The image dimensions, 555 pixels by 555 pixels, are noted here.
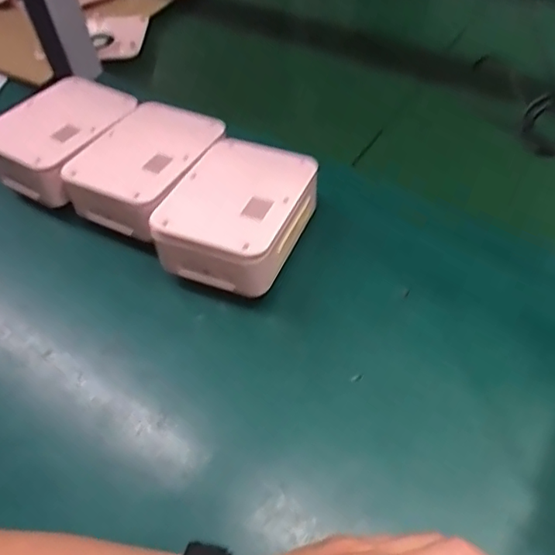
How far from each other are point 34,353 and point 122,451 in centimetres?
11.0

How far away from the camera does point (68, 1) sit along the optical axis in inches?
22.52

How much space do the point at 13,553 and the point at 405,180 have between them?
44.4 centimetres

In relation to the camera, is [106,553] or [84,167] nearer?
[106,553]

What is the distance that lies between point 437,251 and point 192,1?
0.497 m

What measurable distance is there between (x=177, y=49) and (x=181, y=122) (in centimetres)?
27.5

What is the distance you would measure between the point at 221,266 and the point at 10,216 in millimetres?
578

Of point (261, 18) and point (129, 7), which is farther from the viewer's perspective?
point (261, 18)

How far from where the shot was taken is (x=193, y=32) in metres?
0.741

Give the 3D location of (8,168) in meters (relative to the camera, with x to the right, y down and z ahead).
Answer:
(-0.246, -0.100, 0.508)

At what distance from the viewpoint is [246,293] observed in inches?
16.70

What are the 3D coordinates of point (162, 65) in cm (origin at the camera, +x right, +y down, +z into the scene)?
(-14.3, -26.3, 68.9)

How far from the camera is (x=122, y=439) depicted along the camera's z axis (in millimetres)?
395

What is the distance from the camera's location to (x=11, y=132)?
1.666 ft

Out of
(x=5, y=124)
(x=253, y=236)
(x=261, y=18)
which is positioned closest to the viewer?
(x=253, y=236)

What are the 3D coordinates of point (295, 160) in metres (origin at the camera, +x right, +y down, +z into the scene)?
(0.015, -0.096, 0.459)

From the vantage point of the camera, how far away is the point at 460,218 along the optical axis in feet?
1.805

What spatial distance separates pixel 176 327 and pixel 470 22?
610mm

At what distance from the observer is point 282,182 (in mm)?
442

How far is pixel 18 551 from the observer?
30.1 cm

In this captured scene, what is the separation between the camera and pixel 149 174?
0.470m

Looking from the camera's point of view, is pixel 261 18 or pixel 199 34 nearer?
pixel 199 34

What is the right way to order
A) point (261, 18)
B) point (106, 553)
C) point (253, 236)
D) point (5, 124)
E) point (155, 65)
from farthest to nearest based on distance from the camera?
point (261, 18) → point (155, 65) → point (5, 124) → point (253, 236) → point (106, 553)
